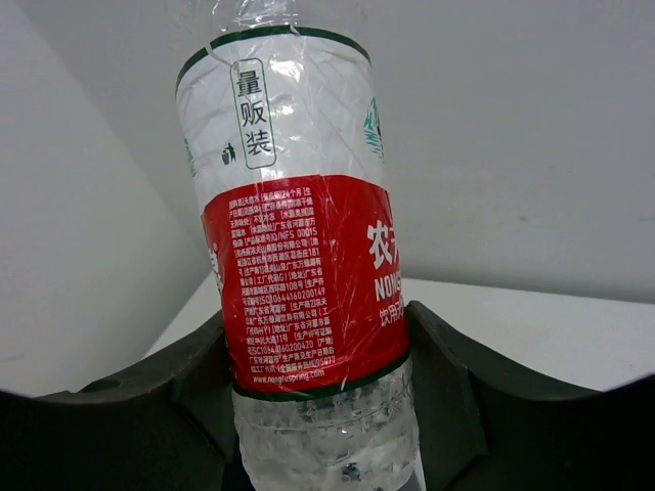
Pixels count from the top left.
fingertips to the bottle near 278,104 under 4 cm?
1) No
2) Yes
1) No
